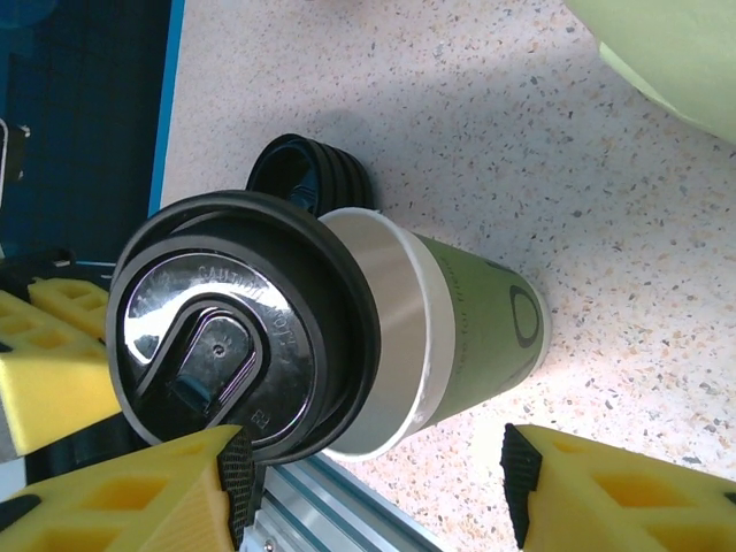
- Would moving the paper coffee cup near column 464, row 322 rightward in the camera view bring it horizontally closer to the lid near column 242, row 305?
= no
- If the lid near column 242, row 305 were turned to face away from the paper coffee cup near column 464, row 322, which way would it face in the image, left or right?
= left
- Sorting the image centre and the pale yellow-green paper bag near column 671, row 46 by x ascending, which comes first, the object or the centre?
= the centre
